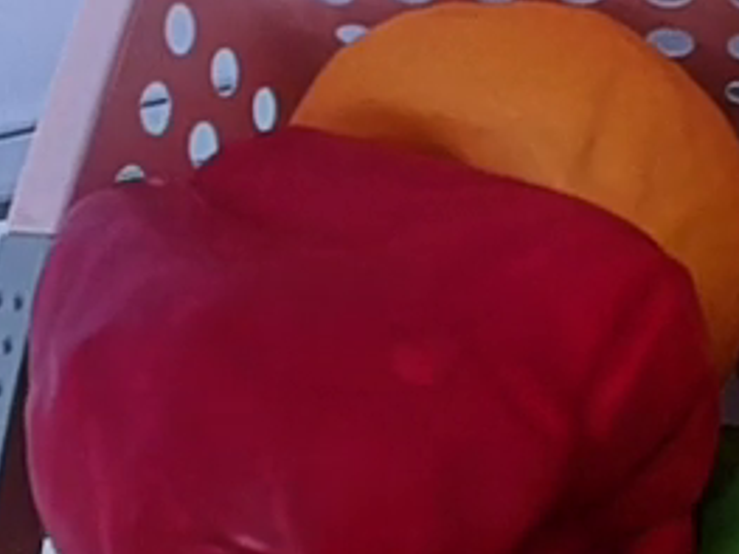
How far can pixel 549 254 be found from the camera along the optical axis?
0.275 feet

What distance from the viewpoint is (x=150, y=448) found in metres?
0.07

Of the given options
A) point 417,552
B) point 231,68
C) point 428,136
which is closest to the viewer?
point 417,552

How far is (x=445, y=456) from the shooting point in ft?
0.23

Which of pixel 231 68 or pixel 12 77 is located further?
pixel 12 77

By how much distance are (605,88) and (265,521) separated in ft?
0.27

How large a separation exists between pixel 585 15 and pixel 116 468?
3.88 inches

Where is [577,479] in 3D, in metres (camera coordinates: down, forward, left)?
(0.017, 0.080, -0.018)

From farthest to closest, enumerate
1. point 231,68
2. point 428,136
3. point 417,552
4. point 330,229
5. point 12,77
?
point 12,77, point 231,68, point 428,136, point 330,229, point 417,552

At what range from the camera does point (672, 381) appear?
86mm

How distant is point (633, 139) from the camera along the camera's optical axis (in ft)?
0.40

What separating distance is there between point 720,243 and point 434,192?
5.2 centimetres

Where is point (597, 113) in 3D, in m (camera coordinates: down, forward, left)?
(-0.022, 0.123, -0.030)

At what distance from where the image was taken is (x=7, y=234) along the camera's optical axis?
0.14 m

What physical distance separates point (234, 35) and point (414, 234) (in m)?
0.09

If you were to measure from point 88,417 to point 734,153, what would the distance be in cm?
9.8

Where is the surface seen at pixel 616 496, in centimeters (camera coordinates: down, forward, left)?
(2.1, 8.9, -2.4)

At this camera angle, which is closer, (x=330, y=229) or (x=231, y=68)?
(x=330, y=229)

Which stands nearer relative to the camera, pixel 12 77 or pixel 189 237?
pixel 189 237

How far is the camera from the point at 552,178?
11.9 centimetres

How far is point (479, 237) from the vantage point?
0.282 ft

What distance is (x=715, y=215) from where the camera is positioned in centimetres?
12.5
